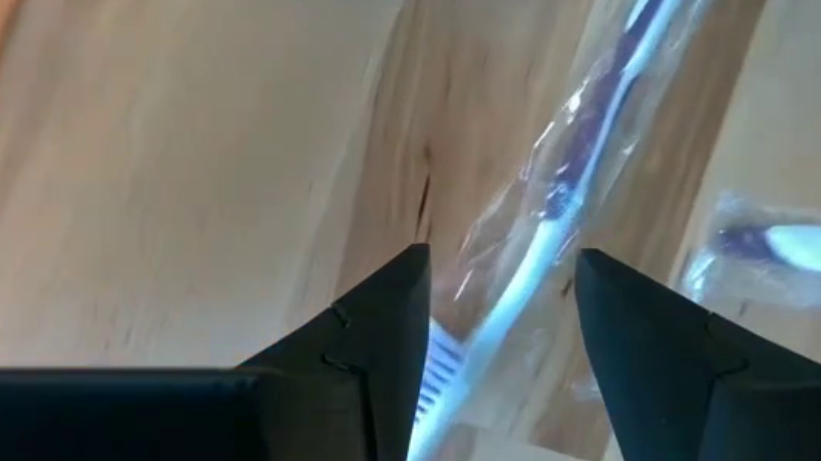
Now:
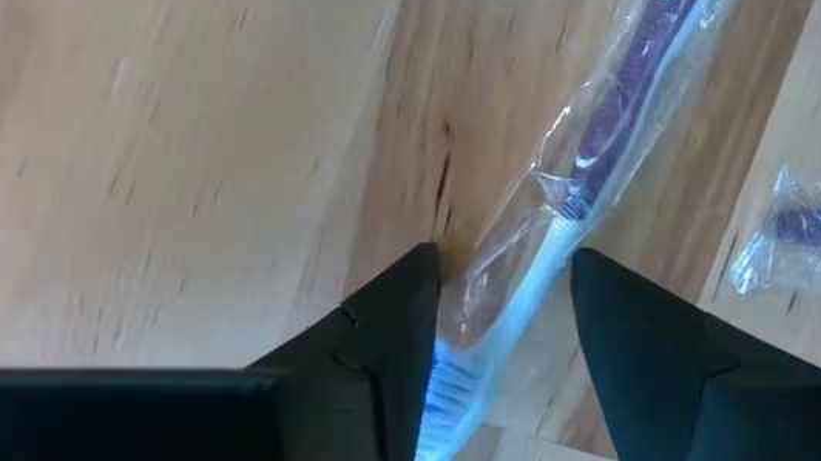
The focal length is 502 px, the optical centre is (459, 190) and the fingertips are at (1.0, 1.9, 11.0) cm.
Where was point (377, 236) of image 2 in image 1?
[365, 251]
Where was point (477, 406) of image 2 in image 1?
[456, 405]
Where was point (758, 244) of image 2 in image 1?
[707, 257]
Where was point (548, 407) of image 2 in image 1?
[521, 408]
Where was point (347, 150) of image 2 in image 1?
[342, 176]
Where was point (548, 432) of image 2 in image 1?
[520, 432]
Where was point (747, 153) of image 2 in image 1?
[697, 174]
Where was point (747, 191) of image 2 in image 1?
[699, 209]
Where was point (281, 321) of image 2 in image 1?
[279, 328]
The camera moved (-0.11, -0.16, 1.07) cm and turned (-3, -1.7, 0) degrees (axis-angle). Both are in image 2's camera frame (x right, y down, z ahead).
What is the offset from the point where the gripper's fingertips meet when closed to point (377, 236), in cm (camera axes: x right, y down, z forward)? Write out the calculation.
Match in image 1: (365, 251)
Lens distortion: small
Corrected for the turn = (365, 251) rotated by (3, 1.7, 0) degrees = (381, 224)
Parallax in y = 224 − 236 = -12 px
Pixels from centre = 224 − 190 = 34 px
Depth = (focal length × move down − pixels from centre × move ahead) ÷ parallax = (502 × (-0.16) − 34 × 1.07) ÷ (-12) = (-80.32 − 36.38) ÷ (-12) = -116.7 ÷ (-12) = 9.7 cm
Right of the camera = (x − centre x) × depth ÷ focal length = (377 − 459) × 9.7 ÷ 502 = -1.6 cm
Down from the camera = (y − centre y) × depth ÷ focal length = (236 − 190) × 9.7 ÷ 502 = 0.9 cm
Offset = (right, down, depth) − fingertips = (-1.6, 0.9, 9.7) − (1.0, 1.9, 11.0) = (-2.6, -1.0, -1.3) cm
Between the fingers? maybe
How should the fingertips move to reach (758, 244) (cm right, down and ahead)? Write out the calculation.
Match in image 1: (707, 257)
Lens distortion: small
Corrected for the turn = (707, 257) rotated by (3, 1.7, 0) degrees = (724, 231)
Parallax in x = 724 − 758 = -34 px
Pixels from centre = 724 − 459 = 265 px
Depth = (focal length × move right − pixels from centre × move ahead) ÷ parallax = (502 × (-0.11) − 265 × 1.07) ÷ (-34) = (-55.22 − 283.55) ÷ (-34) = -338.77 ÷ (-34) = 10.0 cm
Right of the camera = (x − centre x) × depth ÷ focal length = (758 − 459) × 10.0 ÷ 502 = 6.0 cm
Down from the camera = (y − centre y) × depth ÷ focal length = (244 − 190) × 10.0 ÷ 502 = 1.1 cm
Offset = (right, down, depth) − fingertips = (6.0, 1.1, 10.0) − (1.0, 1.9, 11.0) = (5.0, -0.8, -1.0) cm
Between the fingers? maybe
